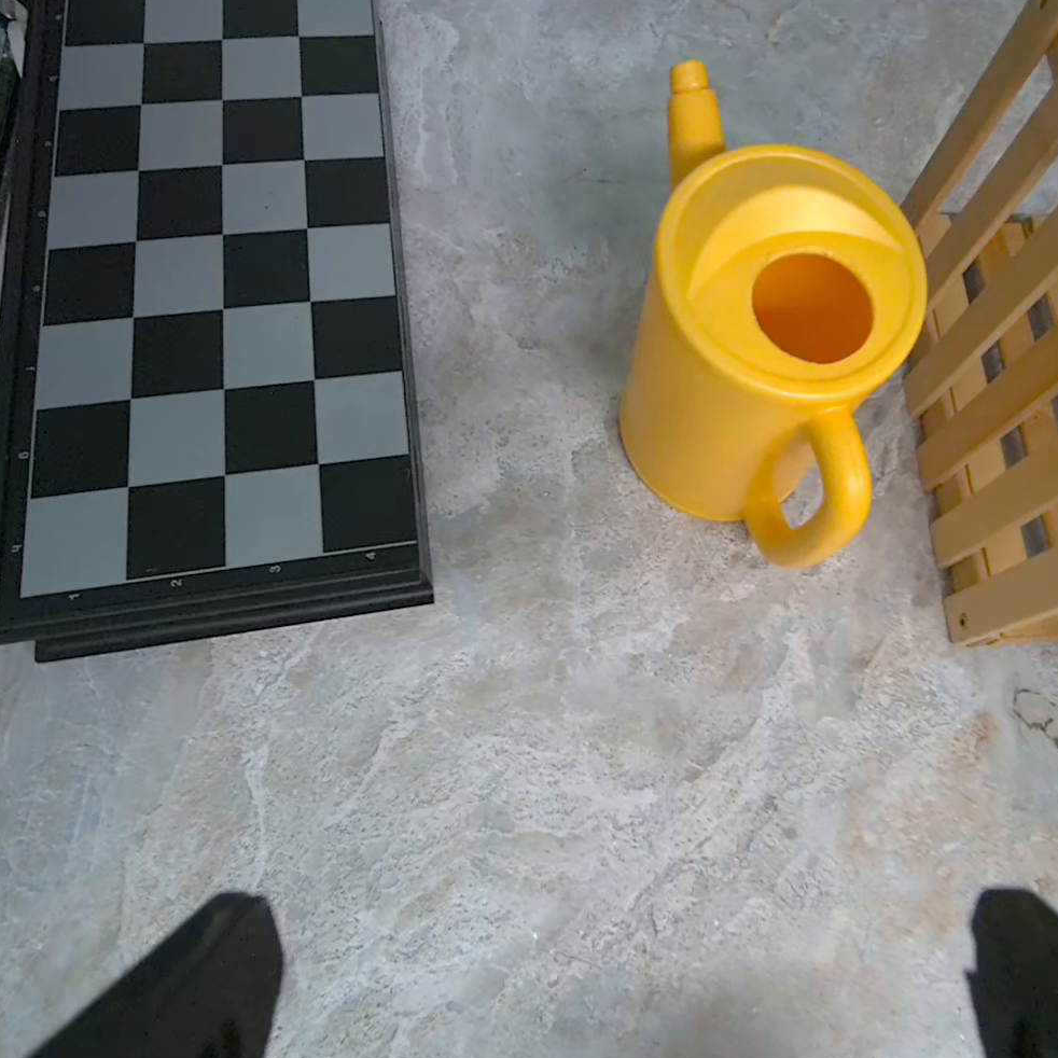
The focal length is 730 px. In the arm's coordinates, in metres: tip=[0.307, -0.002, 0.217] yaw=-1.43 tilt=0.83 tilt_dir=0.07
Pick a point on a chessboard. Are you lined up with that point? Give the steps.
Chessboard: pixel (199, 497)
Where the gripper would land if lowered straight down: (581, 846)
Offset right in the image ≈ -0.152 m
Offset up in the image ≈ 0.120 m
Image right, in the arm's axes = (cos(yaw), sin(yaw)) = (cos(-1.43), sin(-1.43)) = (0.140, -0.990)
Image up, in the arm's axes = (-sin(yaw), cos(yaw)) = (0.990, 0.140)
Move = offset right × image right + offset up × image up = -0.152 × (0.140, -0.990) + 0.120 × (0.990, 0.140) = (0.098, 0.167) m
Target = tip + move = (0.307, -0.002) + (0.098, 0.167) = (0.405, 0.165) m
Length of the move = √(0.098² + 0.167²) = 0.194 m
Lined up (within 0.02 m)? 0.194 ≥ 0.02, so no
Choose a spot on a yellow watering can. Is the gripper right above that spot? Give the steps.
Yellow watering can: pixel (789, 286)
Where the gripper would land if lowered straight down: (581, 846)
Offset right in the image ≈ 0.068 m
Offset up in the image ≈ 0.175 m
Image right, in the arm's axes = (cos(yaw), sin(yaw)) = (cos(-1.43), sin(-1.43)) = (0.140, -0.990)
Image up, in the arm's axes = (-sin(yaw), cos(yaw)) = (0.990, 0.140)
Move = offset right × image right + offset up × image up = 0.068 × (0.140, -0.990) + 0.175 × (0.990, 0.140) = (0.183, -0.043) m
Target = tip + move = (0.307, -0.002) + (0.183, -0.043) = (0.490, -0.045) m
Length of the move = √(0.183² + (-0.043)²) = 0.188 m
Lined up (within 0.02 m)? 0.188 ≥ 0.02, so no
